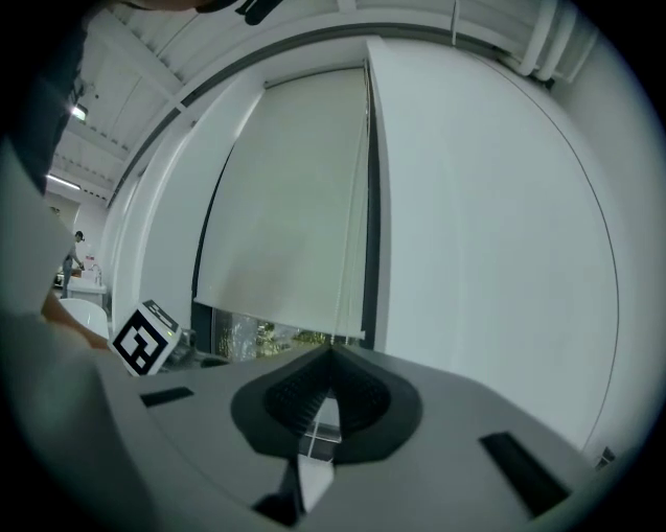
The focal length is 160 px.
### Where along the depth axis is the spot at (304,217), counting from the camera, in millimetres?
About 493 millimetres.

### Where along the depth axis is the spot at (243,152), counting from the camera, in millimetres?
About 641 millimetres.

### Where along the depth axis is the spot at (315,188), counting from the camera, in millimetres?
About 505 millimetres.

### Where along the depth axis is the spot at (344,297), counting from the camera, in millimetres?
About 419 millimetres.

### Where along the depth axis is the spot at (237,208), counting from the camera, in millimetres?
About 575 millimetres.

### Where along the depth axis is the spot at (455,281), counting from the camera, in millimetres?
About 173 millimetres.

